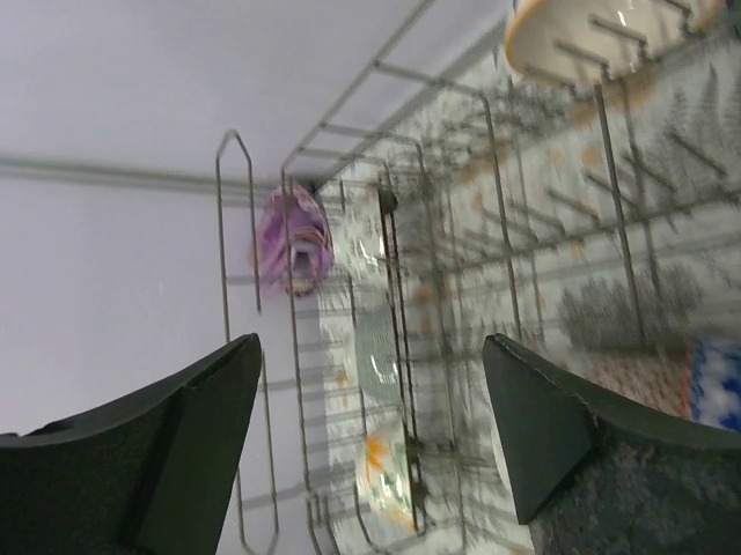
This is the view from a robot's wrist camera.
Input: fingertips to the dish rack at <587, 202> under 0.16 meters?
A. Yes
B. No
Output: B. No
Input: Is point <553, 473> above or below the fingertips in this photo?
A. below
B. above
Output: A. below
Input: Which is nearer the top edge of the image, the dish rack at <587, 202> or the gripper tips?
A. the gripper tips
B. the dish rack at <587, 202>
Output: B. the dish rack at <587, 202>
